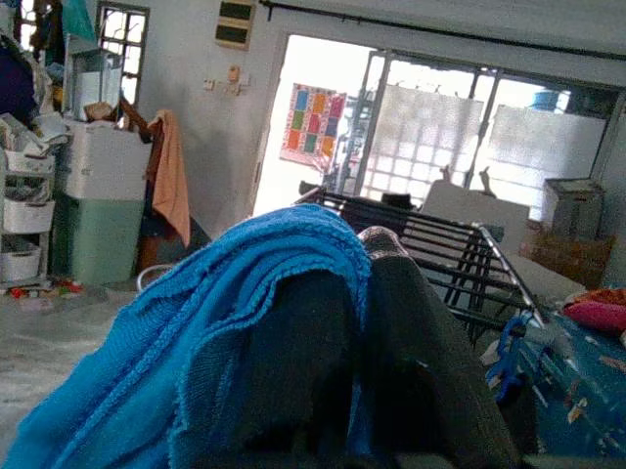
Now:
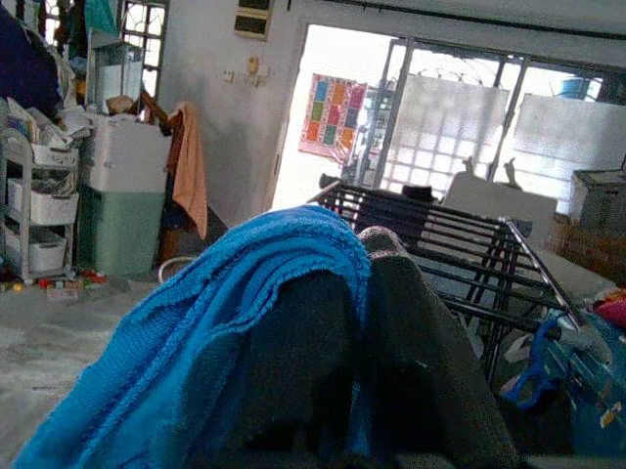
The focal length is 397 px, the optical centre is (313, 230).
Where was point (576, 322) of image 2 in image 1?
[541, 321]
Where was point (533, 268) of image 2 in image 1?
[504, 270]
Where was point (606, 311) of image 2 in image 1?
[573, 312]
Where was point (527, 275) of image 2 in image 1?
[498, 277]
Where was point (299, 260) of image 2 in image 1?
moved
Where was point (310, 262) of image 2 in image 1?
moved
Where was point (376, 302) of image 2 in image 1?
on the gripper
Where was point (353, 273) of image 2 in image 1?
on the gripper
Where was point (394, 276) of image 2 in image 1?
on the gripper
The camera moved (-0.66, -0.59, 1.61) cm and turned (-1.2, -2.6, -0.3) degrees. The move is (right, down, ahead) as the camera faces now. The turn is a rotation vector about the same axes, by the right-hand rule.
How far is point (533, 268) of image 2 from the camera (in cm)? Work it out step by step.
Same point in image 1: (504, 270)
Lens distortion: small
Corrected for the turn = (504, 270) rotated by (1.2, 2.6, 0.3) degrees = (526, 264)
Parallax in x = 526 - 533 = -7 px, too small to triangulate
Depth ≈ 81.8 cm
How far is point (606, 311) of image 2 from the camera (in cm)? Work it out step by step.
Same point in image 1: (573, 312)
Lens distortion: small
Corrected for the turn = (573, 312) rotated by (1.2, 2.6, 0.3) degrees = (598, 307)
Parallax in x = 598 - 606 = -8 px, too small to triangulate
Depth ≈ 111.0 cm
